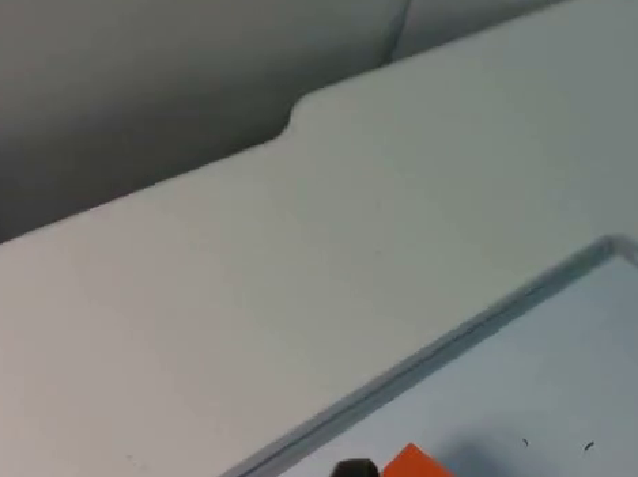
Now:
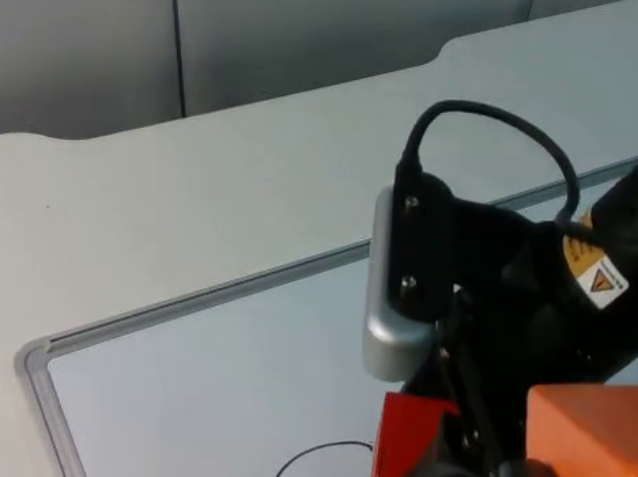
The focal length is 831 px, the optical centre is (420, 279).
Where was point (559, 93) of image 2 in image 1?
[451, 173]
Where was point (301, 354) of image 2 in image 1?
out of view
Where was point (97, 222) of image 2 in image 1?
out of view
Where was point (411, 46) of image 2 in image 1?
[248, 105]
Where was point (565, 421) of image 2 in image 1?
out of view
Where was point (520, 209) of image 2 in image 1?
[428, 377]
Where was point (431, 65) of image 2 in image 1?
[282, 144]
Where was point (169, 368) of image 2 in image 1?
out of view
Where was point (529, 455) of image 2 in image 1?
moved
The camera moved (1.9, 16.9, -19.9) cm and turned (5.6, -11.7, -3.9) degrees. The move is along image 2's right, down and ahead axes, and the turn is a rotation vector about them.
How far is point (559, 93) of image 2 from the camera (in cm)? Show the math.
Same point in image 1: (451, 173)
Lens distortion: small
Without the rotation = (451, 173) rotated by (-5.6, 11.7, 3.9) degrees = (628, 261)
Shift in y = 261 - 93 = 168 px
Pixels from centre = 261 - 279 = -18 px
Depth = (focal length * move down - pixels from centre * move ahead) / shift = (831 * 16.9 - (-18) * (-19.9)) / 168 = (14043.9 - 358.2) / 168 = 13685.7 / 168 = 81.5 cm
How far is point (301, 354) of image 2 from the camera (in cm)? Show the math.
Same point in image 1: out of view, so can't triangulate
Estimated depth ≈ 55.1 cm
